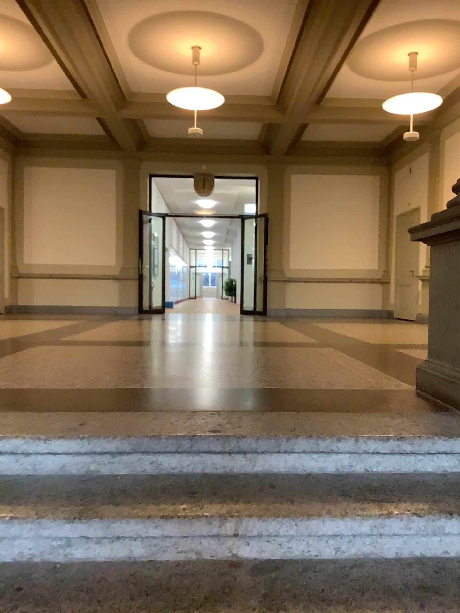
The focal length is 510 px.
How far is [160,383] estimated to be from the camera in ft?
9.43

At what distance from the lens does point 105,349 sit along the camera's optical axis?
4.04 m

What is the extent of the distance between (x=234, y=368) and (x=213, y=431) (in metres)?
1.37

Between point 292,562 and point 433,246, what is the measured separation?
167 cm

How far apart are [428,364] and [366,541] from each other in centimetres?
122

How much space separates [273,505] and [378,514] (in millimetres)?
335

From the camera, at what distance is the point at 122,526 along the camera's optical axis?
1.59 m

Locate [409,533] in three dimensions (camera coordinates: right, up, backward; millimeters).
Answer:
(577, -748, -1635)

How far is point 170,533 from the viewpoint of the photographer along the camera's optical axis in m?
1.60

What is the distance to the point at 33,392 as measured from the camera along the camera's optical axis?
2.60m

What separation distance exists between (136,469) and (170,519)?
1.14 ft

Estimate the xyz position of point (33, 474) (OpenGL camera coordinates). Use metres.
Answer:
(-0.71, -0.64, -1.87)

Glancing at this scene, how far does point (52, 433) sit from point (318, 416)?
107cm

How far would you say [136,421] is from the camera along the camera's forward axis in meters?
2.08

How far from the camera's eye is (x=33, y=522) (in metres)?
1.59

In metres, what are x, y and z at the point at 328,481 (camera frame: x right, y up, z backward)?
(0.36, -0.66, -1.86)

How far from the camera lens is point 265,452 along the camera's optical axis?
6.39 feet

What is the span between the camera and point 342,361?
362 centimetres
